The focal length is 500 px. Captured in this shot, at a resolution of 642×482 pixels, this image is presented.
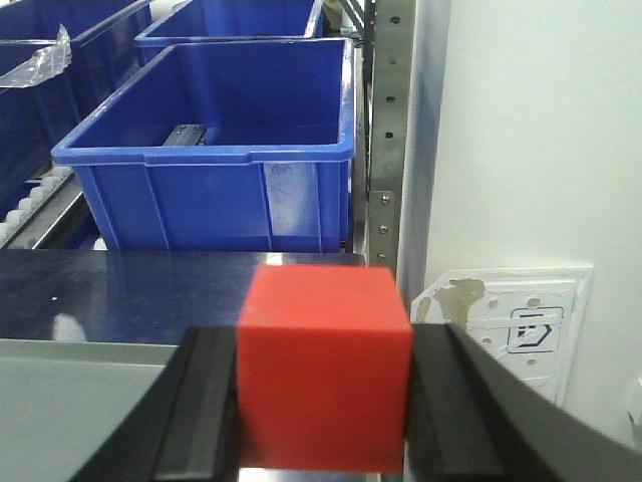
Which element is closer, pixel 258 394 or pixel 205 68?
pixel 258 394

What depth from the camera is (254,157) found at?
1.796 feet

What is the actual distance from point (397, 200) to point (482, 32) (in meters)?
0.25

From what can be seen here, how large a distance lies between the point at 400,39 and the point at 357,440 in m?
0.59

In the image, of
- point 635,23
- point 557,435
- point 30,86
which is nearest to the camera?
point 557,435

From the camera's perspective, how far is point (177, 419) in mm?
82

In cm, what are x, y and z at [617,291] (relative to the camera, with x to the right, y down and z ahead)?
(50.8, 11.8, 85.8)

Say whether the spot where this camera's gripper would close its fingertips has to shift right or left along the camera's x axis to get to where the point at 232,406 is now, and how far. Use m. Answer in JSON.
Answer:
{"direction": "left", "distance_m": 0.018}

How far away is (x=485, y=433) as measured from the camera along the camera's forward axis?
0.275 ft

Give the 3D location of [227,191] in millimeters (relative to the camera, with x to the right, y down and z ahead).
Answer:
(-111, -38, 582)

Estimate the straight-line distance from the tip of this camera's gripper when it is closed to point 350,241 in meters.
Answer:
0.51

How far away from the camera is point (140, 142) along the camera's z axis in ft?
2.47

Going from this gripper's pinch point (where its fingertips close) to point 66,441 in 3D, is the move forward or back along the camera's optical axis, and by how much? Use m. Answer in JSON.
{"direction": "forward", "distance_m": 0.255}

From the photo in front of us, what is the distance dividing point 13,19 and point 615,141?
135.4 cm

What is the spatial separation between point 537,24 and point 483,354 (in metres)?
0.68

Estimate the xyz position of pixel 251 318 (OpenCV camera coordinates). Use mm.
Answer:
(-13, 17, 88)

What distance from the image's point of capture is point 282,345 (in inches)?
3.49

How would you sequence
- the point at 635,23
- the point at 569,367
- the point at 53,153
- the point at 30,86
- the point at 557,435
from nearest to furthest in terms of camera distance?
the point at 557,435 → the point at 53,153 → the point at 635,23 → the point at 30,86 → the point at 569,367

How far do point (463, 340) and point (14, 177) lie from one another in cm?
88.1

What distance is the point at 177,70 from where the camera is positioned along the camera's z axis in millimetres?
906

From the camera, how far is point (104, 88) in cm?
107.8

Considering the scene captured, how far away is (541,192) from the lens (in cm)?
77.3

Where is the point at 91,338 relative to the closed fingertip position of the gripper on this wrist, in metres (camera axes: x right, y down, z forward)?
(-0.224, 0.082, 0.363)

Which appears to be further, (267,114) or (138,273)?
(267,114)

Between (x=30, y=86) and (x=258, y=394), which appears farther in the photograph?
(x=30, y=86)

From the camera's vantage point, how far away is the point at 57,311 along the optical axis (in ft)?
1.72

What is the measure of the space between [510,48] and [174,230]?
0.51m
